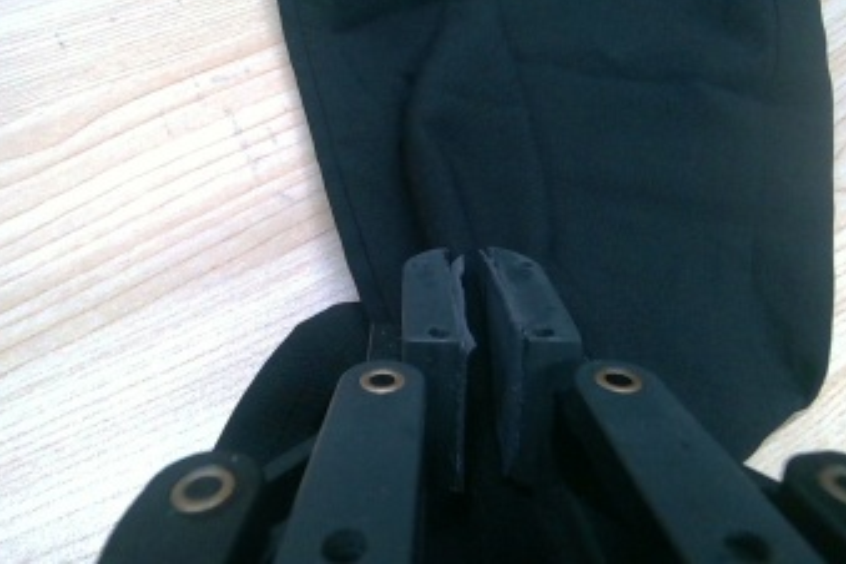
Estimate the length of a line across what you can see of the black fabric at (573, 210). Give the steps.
Real size ≈ 13.3 cm
Endpoints: (335, 210), (832, 210)
Apparent size = 832 - 335 = 497 px
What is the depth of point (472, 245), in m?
0.133
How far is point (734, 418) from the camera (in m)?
0.106
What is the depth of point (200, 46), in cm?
18.2
